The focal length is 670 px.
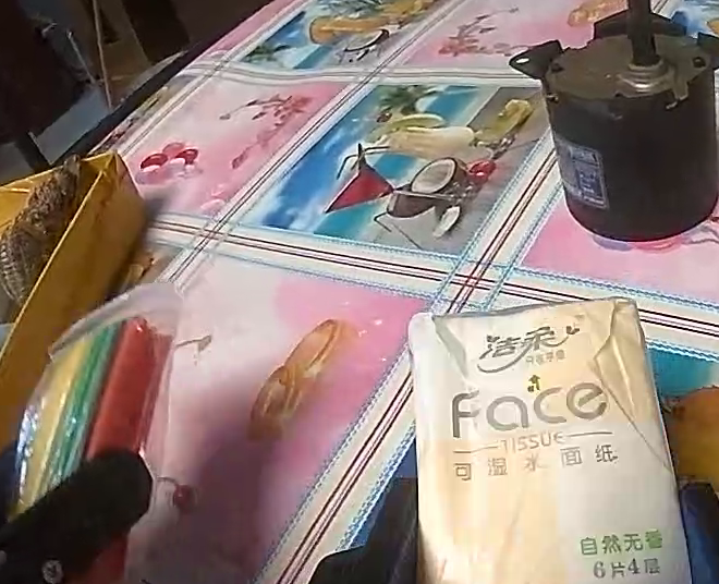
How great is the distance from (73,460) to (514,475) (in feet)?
0.36

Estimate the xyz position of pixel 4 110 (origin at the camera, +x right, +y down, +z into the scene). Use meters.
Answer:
(-0.682, -0.329, 1.092)

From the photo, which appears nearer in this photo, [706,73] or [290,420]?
[706,73]

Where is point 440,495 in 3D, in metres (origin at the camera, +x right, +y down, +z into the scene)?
(0.013, 0.034, 0.109)

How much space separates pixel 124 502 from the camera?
148 mm

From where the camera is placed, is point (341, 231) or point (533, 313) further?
point (341, 231)

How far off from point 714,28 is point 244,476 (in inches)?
12.73

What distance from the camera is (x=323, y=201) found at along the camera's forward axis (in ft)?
1.02

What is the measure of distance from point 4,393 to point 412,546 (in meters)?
0.21

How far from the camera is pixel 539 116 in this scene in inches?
11.75

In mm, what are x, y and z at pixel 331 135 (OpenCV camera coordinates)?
(-17, -84, 357)

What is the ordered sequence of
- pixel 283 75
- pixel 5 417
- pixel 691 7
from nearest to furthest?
pixel 5 417 → pixel 691 7 → pixel 283 75

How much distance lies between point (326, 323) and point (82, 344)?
97 mm

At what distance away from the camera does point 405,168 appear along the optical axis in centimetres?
30.6

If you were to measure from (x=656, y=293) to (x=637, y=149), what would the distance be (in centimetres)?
4.7

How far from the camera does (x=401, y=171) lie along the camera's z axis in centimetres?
30.6

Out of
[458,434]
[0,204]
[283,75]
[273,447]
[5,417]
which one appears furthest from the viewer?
[283,75]

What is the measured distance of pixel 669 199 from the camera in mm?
205

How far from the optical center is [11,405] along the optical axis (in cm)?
24.8

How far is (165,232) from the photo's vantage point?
0.35m

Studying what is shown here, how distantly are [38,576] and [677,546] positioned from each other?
12.6 cm

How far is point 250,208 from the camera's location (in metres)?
0.33
